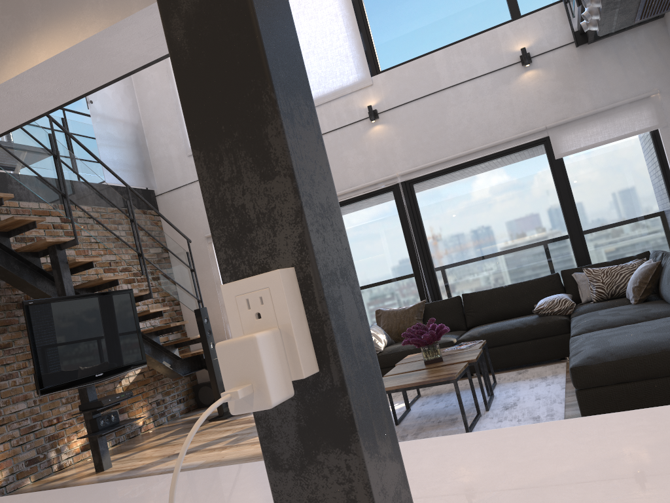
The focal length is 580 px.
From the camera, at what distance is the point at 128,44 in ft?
8.11

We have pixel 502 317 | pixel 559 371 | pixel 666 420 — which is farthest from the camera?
pixel 502 317

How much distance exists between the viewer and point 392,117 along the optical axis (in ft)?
21.5

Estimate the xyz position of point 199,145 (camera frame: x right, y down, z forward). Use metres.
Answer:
(-0.13, -0.11, 0.56)

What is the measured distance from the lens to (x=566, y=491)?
619 mm

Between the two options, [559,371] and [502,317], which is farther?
[502,317]

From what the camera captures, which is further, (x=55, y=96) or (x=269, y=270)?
(x=55, y=96)

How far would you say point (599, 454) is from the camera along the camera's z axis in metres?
0.70

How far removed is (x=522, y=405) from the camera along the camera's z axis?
12.3ft

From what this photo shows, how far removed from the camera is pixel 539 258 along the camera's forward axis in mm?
6079

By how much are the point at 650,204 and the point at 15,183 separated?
248 inches

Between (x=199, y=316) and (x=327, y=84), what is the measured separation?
10.0 feet

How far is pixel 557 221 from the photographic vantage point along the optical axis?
6.00m

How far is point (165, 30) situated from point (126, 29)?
2035mm

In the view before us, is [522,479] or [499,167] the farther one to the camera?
[499,167]

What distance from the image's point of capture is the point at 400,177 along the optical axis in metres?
6.52

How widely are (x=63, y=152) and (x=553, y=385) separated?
178 inches

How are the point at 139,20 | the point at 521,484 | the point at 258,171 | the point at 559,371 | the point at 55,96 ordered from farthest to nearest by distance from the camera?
the point at 559,371 → the point at 55,96 → the point at 139,20 → the point at 521,484 → the point at 258,171

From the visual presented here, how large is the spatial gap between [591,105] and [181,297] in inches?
183

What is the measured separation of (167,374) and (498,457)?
6246 mm

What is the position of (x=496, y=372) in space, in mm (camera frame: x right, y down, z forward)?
(1409, 973, 5049)

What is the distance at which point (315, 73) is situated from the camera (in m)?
6.86

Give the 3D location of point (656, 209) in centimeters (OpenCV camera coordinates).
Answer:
(314, -49, 566)
